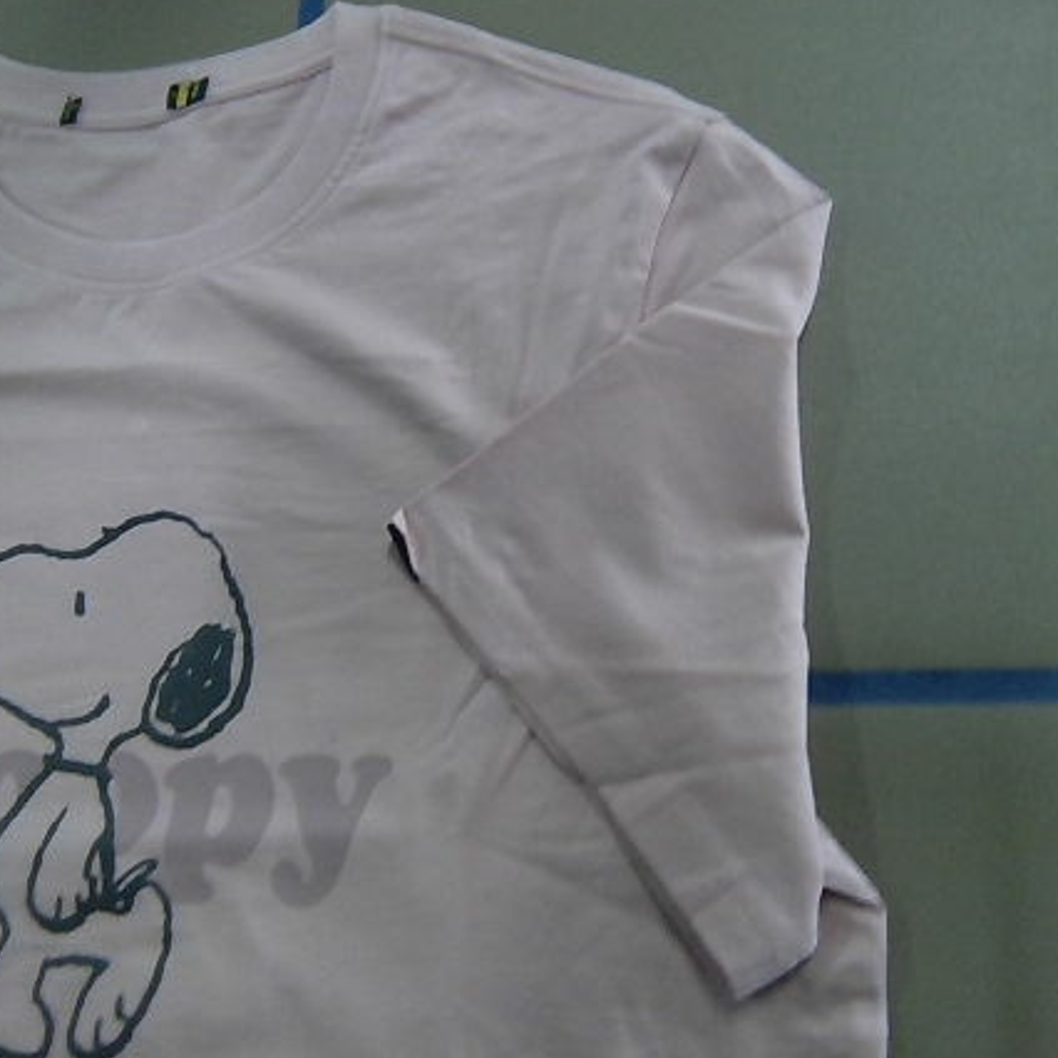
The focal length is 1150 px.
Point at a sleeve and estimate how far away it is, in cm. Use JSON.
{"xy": [612, 555], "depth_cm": 35.0}
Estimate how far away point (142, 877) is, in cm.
35.2
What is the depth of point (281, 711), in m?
0.358
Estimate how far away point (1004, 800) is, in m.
0.310
